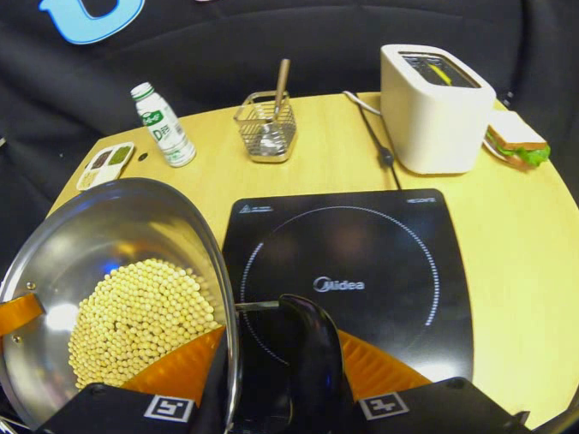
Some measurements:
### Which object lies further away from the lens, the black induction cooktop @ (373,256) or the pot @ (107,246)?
black induction cooktop

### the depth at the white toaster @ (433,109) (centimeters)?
28

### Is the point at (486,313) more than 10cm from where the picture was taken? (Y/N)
Y

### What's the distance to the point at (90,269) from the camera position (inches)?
8

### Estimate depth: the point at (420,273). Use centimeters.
25

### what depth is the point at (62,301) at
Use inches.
7

